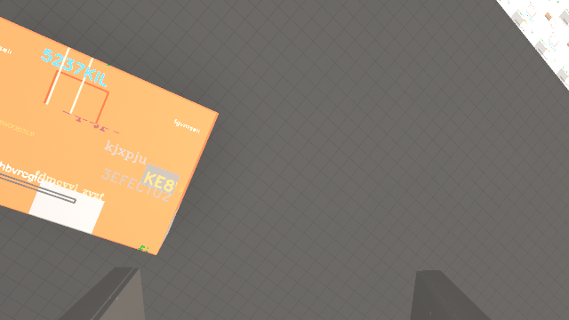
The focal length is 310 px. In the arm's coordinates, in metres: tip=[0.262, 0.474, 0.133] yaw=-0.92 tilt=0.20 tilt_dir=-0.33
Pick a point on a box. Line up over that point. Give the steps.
Box: pixel (92, 142)
Going straight down, the gripper lands at: (251, 199)
Gap right in the picture: about -0.082 m
Gap up in the picture: about 0.041 m
Picture right, in the arm's axes = (cos(yaw), sin(yaw)) = (cos(-0.92), sin(-0.92)) = (0.606, -0.796)
Picture up, in the arm's axes = (-sin(yaw), cos(yaw)) = (0.796, 0.606)
Move = gap right * picture right + gap up * picture up = -0.082 * (0.606, -0.796) + 0.041 * (0.796, 0.606) = (-0.017, 0.090) m
Target = tip + move = (0.262, 0.474) + (-0.017, 0.090) = (0.245, 0.564) m
Length of the move = sqrt((-0.017)^2 + 0.090^2) = 0.092 m
Lined up before the move (within 0.02 m)? 0.092 >= 0.02, so no
